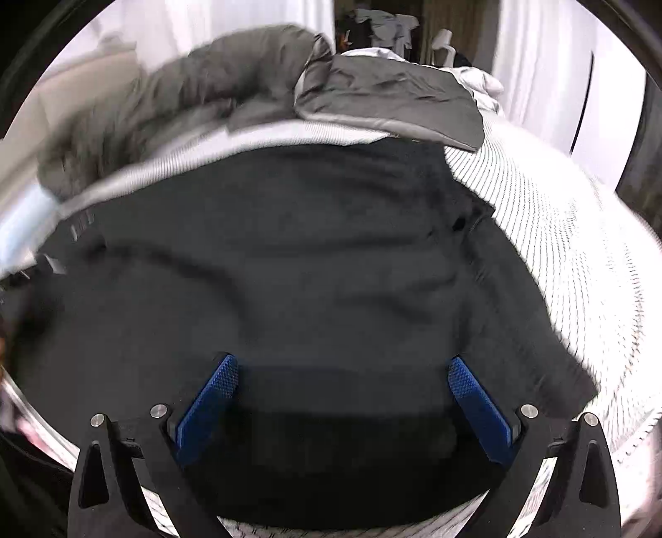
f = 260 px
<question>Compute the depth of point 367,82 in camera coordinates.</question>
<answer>0.658 m</answer>
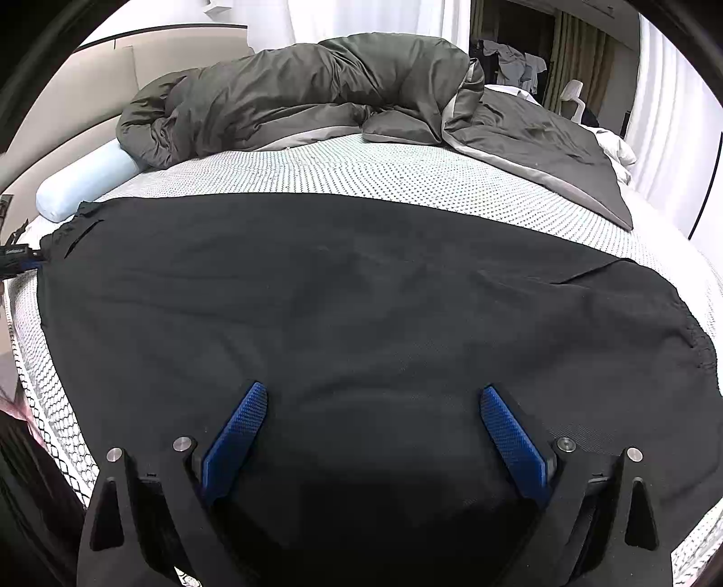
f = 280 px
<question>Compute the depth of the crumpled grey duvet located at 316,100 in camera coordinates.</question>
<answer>0.554 m</answer>
